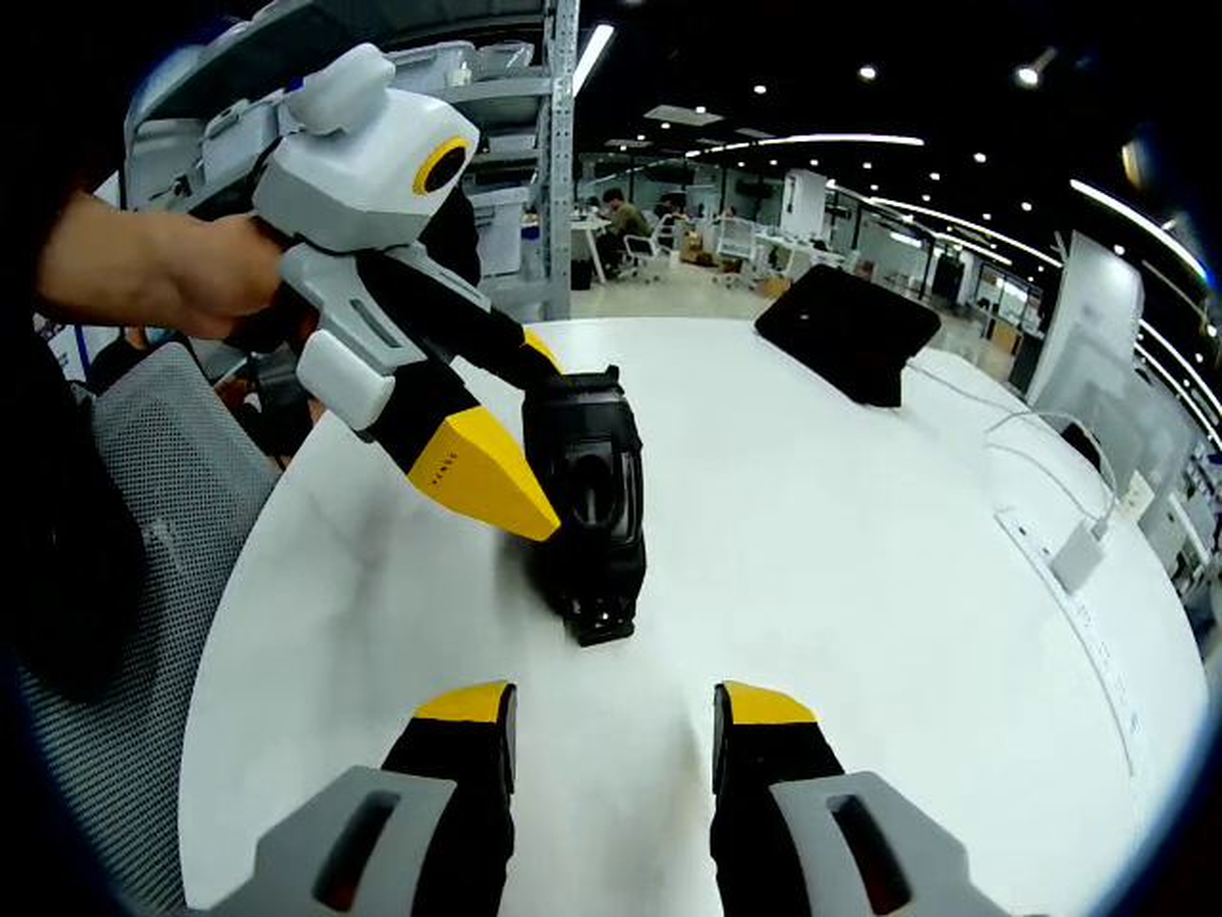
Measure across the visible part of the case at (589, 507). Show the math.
Physical size ≈ 11.0 cm
Opposite edges: (575, 373), (604, 641)
Size in pixels = √((604 - 575)² + (641 - 373)²) = 270 px
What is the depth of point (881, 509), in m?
0.238
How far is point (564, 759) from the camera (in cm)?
12.2
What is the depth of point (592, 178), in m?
4.477
